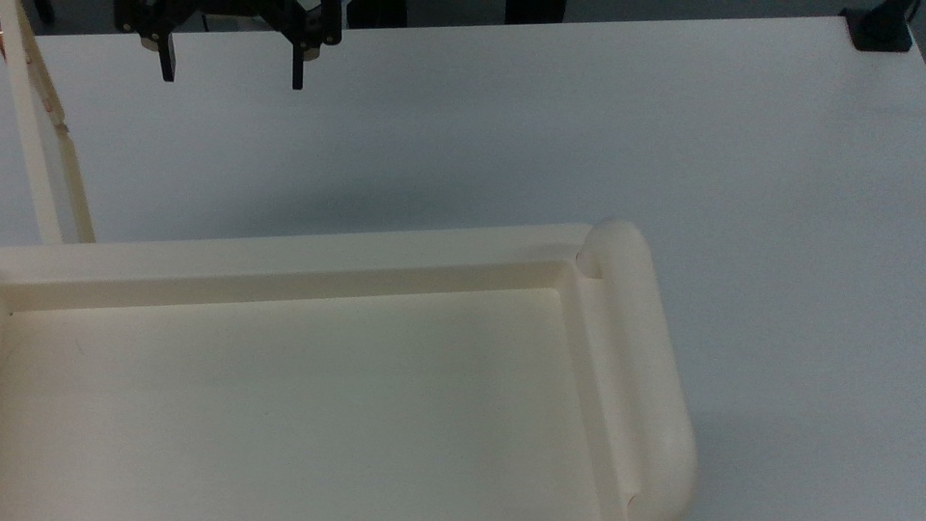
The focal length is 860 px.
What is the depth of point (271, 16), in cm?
57.0
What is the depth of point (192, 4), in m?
0.562
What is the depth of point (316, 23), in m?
0.595
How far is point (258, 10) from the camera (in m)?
0.566
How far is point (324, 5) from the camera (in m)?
0.568
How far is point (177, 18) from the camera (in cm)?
57.2
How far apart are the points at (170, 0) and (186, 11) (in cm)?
1.7
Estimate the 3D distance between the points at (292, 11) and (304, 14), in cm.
1.7
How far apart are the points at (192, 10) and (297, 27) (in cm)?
7.1
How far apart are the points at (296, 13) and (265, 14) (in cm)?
3.6
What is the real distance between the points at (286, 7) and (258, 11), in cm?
2.3
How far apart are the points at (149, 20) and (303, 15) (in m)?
0.105
